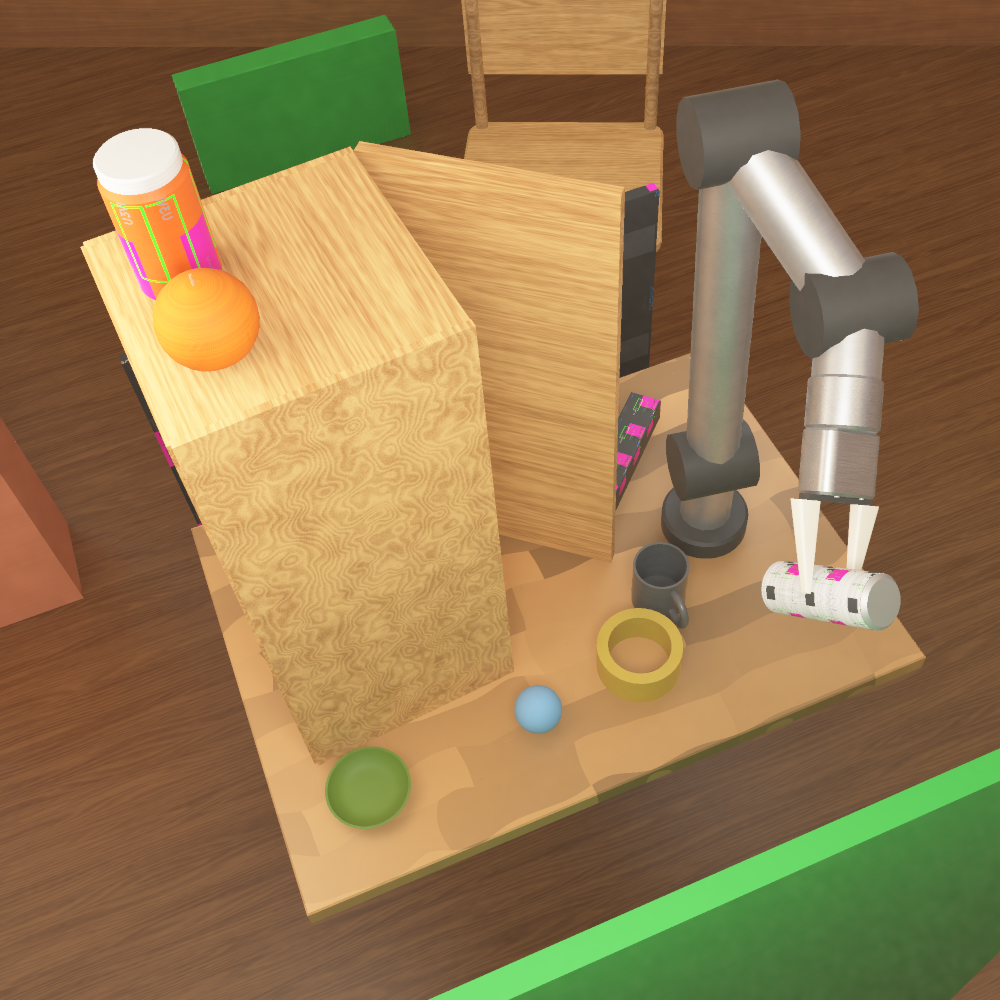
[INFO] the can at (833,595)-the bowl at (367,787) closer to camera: The can.
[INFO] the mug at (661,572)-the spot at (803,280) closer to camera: The spot at (803,280).
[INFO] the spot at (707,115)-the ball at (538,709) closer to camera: The spot at (707,115).
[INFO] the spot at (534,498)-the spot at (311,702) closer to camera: The spot at (311,702).
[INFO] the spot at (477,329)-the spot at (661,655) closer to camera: The spot at (477,329).
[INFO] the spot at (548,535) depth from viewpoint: 153 centimetres.
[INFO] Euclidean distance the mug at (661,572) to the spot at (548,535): 15 centimetres.
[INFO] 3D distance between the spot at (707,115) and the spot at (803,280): 18 centimetres.
